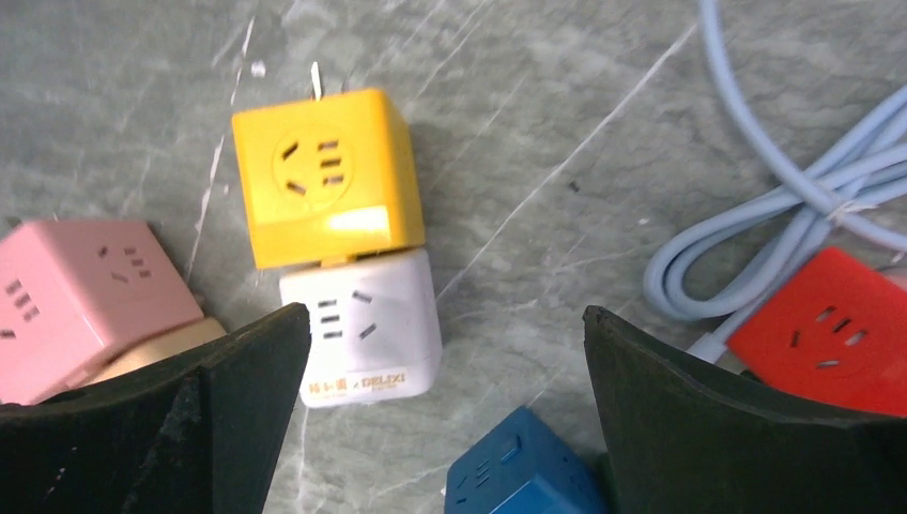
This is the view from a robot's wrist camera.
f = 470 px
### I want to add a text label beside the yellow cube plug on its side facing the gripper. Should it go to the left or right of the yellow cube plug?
right

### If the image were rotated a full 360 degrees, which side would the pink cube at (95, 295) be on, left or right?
left

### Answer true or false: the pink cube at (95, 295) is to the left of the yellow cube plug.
true

